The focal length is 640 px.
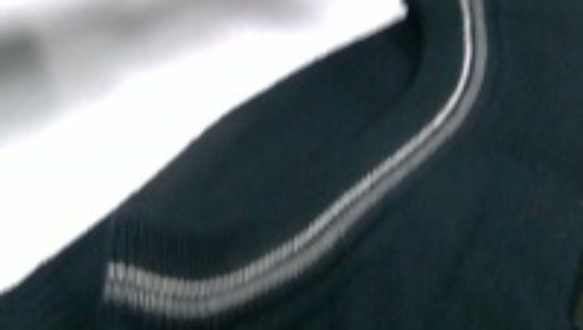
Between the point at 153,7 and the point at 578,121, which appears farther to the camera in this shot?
the point at 153,7

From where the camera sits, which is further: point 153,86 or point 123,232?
point 153,86

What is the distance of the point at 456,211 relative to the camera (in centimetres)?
19.0

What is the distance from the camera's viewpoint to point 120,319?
5.48 inches

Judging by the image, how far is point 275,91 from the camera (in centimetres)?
23.3

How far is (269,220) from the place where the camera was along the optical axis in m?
0.181

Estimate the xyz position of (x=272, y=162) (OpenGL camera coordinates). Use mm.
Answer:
(-7, 1, -206)

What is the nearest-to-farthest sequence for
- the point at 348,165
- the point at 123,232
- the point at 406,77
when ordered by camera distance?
1. the point at 123,232
2. the point at 348,165
3. the point at 406,77

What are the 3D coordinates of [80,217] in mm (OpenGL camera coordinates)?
(-68, -17, -197)

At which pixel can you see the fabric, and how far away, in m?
(494, 65), 0.238 m

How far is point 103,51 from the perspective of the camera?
10.22 inches

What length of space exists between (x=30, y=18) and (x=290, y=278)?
0.616ft

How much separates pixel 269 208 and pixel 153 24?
12.7 centimetres

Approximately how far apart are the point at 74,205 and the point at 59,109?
5.1cm

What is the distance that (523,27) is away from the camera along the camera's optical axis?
252 mm

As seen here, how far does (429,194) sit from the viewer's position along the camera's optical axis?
19.3 centimetres

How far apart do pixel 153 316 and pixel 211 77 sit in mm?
128

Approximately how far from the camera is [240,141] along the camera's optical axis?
21.3cm
